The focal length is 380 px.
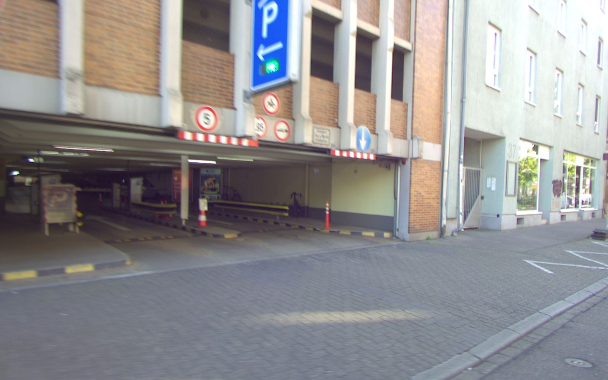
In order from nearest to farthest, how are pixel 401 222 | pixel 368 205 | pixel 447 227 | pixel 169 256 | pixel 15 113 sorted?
1. pixel 15 113
2. pixel 169 256
3. pixel 401 222
4. pixel 447 227
5. pixel 368 205

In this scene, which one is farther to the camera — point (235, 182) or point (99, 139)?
point (235, 182)

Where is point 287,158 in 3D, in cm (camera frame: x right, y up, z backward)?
(-60, 111, -1413)

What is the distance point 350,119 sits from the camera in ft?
27.3

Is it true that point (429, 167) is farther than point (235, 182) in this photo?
No

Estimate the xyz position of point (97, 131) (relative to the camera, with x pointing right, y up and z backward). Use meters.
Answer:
(-3.98, 1.09, -7.39)

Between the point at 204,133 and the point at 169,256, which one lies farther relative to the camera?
the point at 169,256

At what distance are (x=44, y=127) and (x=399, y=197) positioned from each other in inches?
320

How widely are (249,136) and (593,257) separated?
8.56 m

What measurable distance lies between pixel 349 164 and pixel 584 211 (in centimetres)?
1545

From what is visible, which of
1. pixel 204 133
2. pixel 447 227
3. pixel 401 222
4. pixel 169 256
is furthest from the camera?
pixel 447 227

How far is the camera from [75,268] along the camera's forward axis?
5.54 metres

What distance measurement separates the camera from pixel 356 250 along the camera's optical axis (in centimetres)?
827

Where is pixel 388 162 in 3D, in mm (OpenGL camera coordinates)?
(2460, 764, -11208)

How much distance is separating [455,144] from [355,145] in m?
4.29

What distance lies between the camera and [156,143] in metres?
9.73

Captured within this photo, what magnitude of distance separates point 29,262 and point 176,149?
21.1 feet

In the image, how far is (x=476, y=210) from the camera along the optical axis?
1362 cm

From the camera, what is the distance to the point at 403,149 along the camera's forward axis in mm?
9946

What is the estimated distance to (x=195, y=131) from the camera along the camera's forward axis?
20.2 feet

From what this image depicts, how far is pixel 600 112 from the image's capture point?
2137 cm

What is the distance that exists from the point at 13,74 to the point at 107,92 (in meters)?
1.06

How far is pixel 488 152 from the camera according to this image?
1397cm
